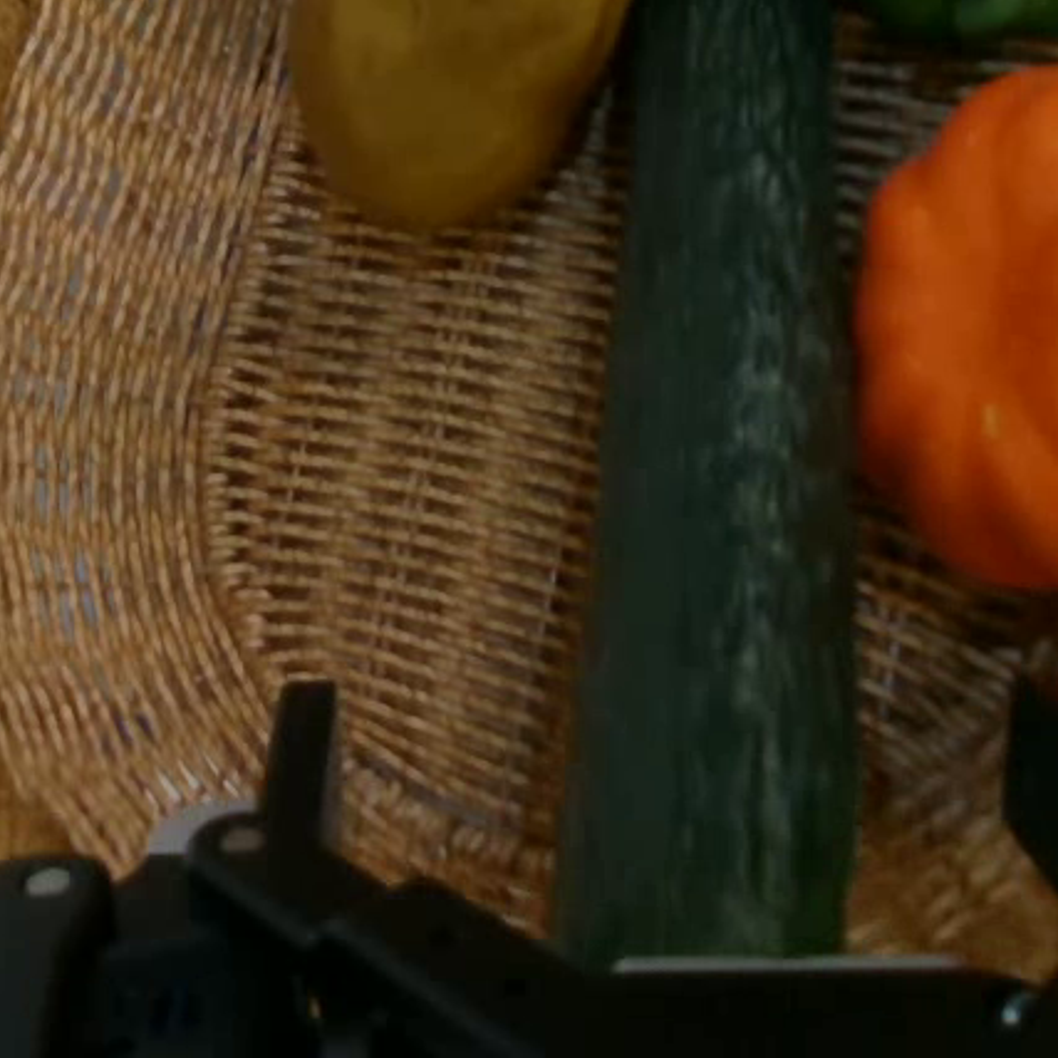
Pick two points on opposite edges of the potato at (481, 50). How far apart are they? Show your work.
Physical size: about 5.9 cm
Opposite edges: (291, 50), (610, 50)
Size in the image = 610 - 291 = 319 px
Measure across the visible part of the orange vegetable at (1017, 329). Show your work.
Physical size: about 7.9 cm
Opposite edges: (1017, 73), (1017, 585)
Size in the image = 585 - 73 = 512 px
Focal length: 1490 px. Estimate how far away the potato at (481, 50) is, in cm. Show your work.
Distance from the camera = focal length * physical size / size in the image = 1490 * 5.9 / 319 = 27.6 cm
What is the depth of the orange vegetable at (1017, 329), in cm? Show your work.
Distance from the camera = focal length * physical size / size in the image = 1490 * 7.9 / 512 = 23.0 cm
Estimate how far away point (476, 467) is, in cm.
30.3
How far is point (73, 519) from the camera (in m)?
0.31
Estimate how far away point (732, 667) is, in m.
0.21
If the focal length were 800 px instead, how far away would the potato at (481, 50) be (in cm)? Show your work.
Distance from the camera = focal length * physical size / size in the image = 800 * 5.9 / 319 = 14.8 cm
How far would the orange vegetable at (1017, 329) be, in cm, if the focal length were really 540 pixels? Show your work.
Distance from the camera = focal length * physical size / size in the image = 540 * 7.9 / 512 = 8.3 cm
